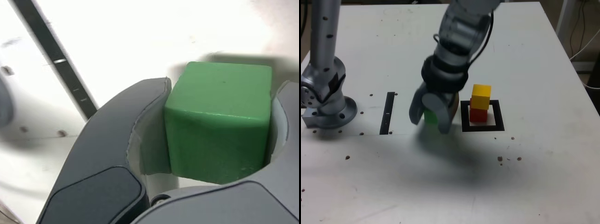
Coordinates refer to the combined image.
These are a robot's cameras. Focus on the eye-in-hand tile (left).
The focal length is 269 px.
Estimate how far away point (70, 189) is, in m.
0.07
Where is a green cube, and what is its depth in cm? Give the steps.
Pixel: (219, 119)
Edges: (164, 120), (269, 125)
Span in pixels = √((269 - 164)² + (125 - 120)²) = 105 px
Physical span ≈ 3.8 cm
Distance = focal length × physical span / span in pixels = 269 × 3.8 / 105 = 9.7 cm
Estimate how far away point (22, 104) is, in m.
0.24
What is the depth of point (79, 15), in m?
0.17
